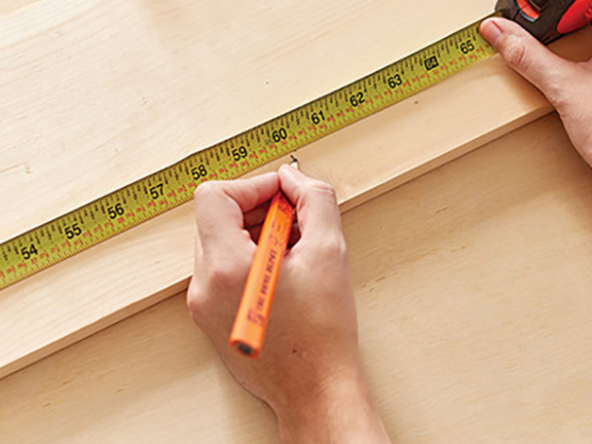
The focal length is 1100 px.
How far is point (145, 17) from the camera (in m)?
0.729
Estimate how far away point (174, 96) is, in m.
0.714
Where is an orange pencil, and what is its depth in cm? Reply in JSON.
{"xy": [262, 278], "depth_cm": 58.8}
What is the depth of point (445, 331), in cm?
70.8
